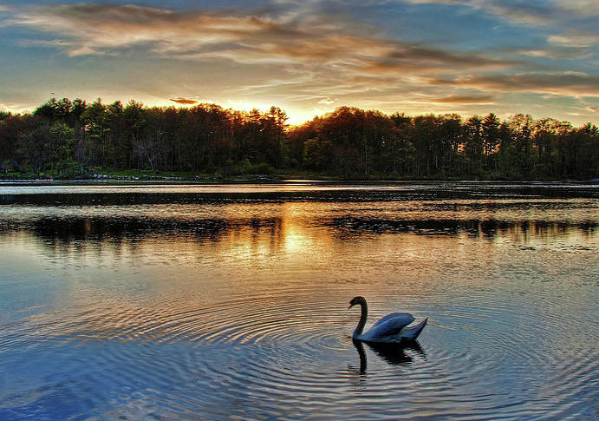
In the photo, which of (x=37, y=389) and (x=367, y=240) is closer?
(x=37, y=389)

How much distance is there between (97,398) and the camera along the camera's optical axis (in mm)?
7988

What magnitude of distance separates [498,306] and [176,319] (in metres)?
7.31

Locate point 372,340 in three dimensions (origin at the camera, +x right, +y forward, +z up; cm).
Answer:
(133, 1015, -236)

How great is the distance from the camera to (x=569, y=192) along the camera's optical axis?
75.6m

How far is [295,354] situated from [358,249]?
12.9 metres

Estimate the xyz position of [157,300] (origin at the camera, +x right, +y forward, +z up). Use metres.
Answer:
(-3.42, 13.64, -2.17)

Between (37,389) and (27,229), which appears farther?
(27,229)

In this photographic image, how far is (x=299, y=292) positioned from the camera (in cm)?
1434

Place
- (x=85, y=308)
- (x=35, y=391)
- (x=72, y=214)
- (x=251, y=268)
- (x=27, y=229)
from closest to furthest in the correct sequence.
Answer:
1. (x=35, y=391)
2. (x=85, y=308)
3. (x=251, y=268)
4. (x=27, y=229)
5. (x=72, y=214)

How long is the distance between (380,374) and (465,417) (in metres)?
1.81

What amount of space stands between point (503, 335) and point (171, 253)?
13633mm

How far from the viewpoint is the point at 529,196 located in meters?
63.6

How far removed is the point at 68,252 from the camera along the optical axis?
21723 mm

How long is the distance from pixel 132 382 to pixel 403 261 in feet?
41.1

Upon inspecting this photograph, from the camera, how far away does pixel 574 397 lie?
7854 mm

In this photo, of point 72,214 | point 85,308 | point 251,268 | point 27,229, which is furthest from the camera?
point 72,214

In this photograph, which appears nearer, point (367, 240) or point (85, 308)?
point (85, 308)

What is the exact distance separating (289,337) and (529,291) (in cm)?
752

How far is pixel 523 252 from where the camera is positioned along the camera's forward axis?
21.8 m

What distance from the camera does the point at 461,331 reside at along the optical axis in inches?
434

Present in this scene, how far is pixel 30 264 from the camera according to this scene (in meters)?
19.2

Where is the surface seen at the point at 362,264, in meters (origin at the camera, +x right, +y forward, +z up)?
(2.15, 18.82, -1.82)
